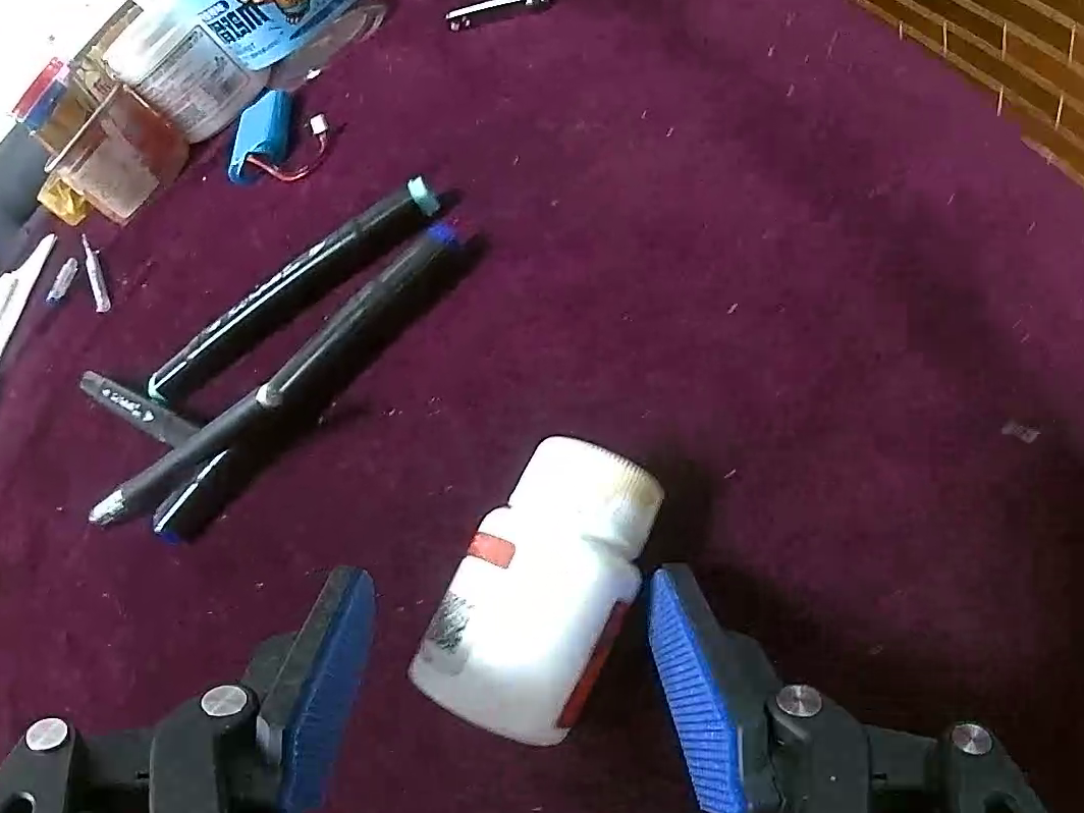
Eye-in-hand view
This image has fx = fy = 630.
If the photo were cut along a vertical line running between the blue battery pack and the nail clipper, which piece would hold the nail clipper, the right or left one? right
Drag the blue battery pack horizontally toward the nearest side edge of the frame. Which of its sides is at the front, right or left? left
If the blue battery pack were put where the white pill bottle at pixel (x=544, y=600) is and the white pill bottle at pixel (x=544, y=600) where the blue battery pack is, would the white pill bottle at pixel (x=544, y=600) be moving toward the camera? no
